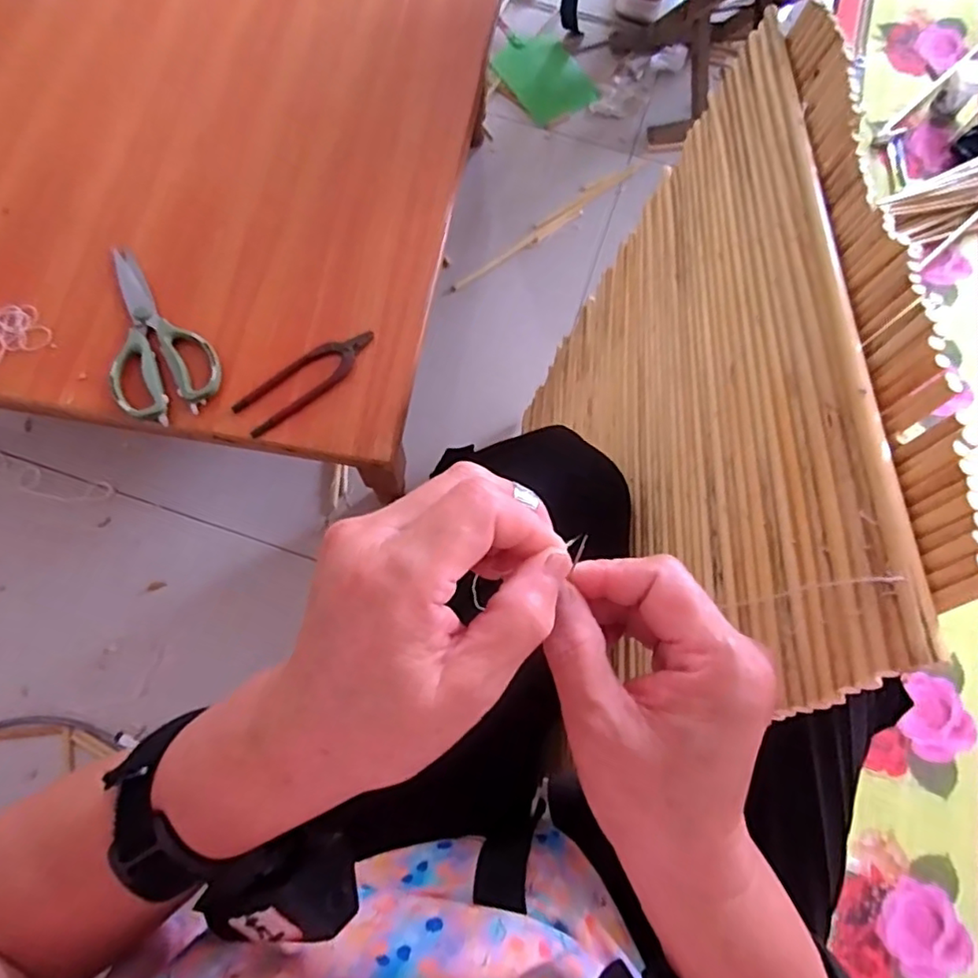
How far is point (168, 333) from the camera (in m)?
0.610
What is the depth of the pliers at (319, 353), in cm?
61.4
